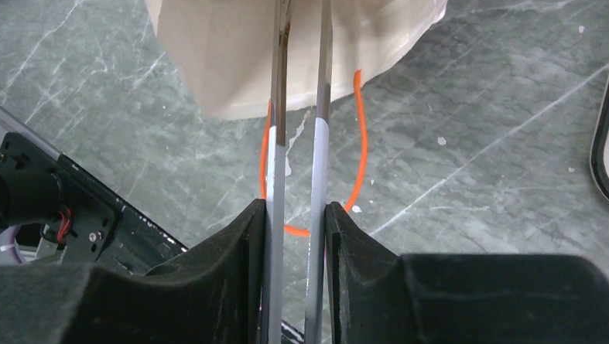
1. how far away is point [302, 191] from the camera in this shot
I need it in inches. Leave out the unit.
12.7
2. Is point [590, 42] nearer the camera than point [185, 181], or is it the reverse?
point [590, 42]
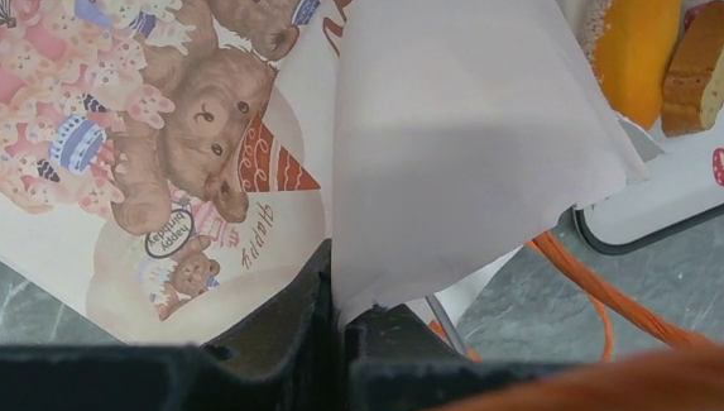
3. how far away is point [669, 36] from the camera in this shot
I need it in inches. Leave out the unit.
13.2
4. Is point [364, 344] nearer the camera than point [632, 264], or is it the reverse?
point [364, 344]
